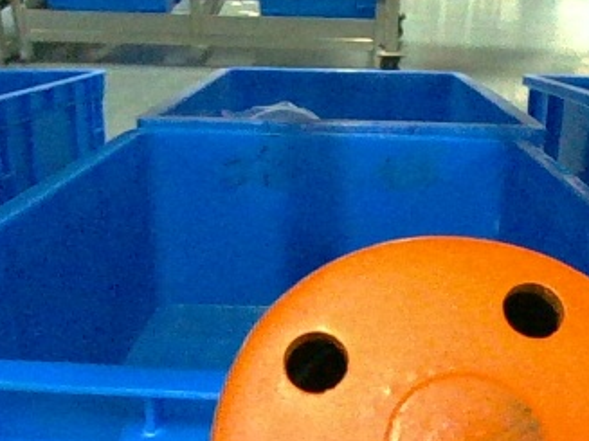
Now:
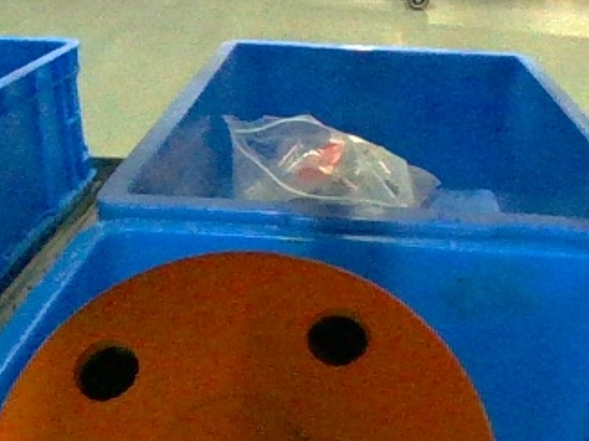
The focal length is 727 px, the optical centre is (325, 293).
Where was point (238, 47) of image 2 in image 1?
[232, 72]
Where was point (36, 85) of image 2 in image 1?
[74, 95]
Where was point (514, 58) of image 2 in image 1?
[450, 75]
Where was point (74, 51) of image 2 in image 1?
[102, 76]
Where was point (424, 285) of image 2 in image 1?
[363, 166]
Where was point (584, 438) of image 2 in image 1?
hidden
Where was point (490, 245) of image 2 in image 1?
[407, 135]
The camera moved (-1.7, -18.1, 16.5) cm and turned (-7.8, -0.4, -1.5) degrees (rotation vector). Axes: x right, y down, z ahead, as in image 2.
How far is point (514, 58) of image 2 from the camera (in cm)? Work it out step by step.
Same point in image 1: (450, 75)
Lens distortion: small
Without the rotation = (450, 75) rotated by (7.8, 0.4, 1.5) degrees = (469, -35)
Disparity in y = -35 - 58 = -93 px
Pixels from centre = -35 - 293 = -328 px
Depth = (focal length * move down - pixels from centre * move ahead) / disparity = (727 * (-18.1) - (-328) * 16.5) / (-93) = (-13158.7 - (-5412)) / (-93) = -7746.7 / (-93) = 83.3 cm
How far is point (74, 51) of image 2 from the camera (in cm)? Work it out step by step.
Same point in image 1: (102, 76)
Lens distortion: small
Without the rotation = (102, 76) rotated by (7.8, 0.4, 1.5) degrees = (103, -43)
Disparity in y = -43 - 51 = -94 px
Pixels from centre = -43 - 293 = -336 px
Depth = (focal length * move down - pixels from centre * move ahead) / disparity = (727 * (-18.1) - (-336) * 16.5) / (-94) = (-13158.7 - (-5544)) / (-94) = -7614.7 / (-94) = 81.0 cm
